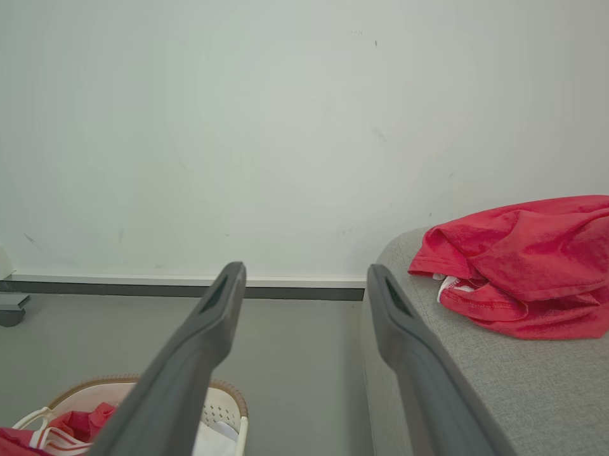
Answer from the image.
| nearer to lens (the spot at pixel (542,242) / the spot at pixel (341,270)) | The spot at pixel (542,242). |
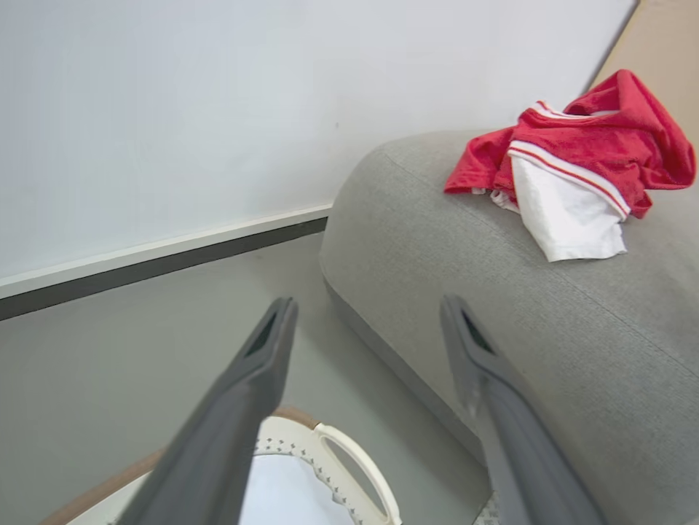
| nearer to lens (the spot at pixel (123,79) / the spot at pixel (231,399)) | The spot at pixel (231,399). |
